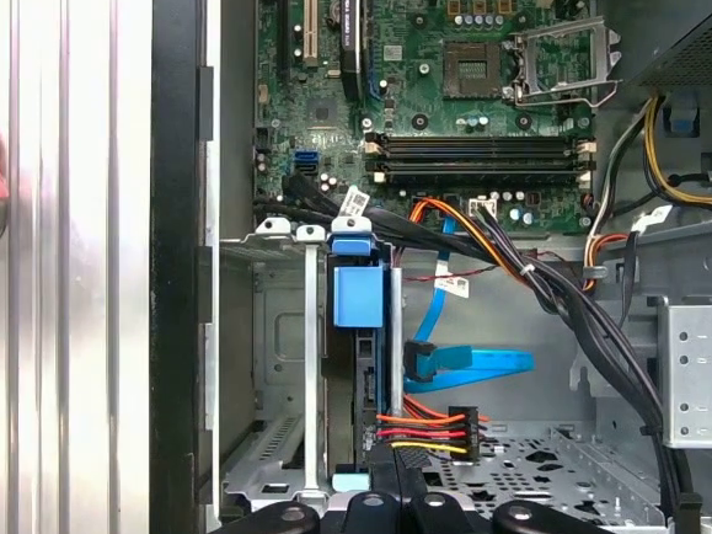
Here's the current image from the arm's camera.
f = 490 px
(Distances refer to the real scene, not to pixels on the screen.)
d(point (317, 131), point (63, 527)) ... 14.2 inches
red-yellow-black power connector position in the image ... (431, 430)
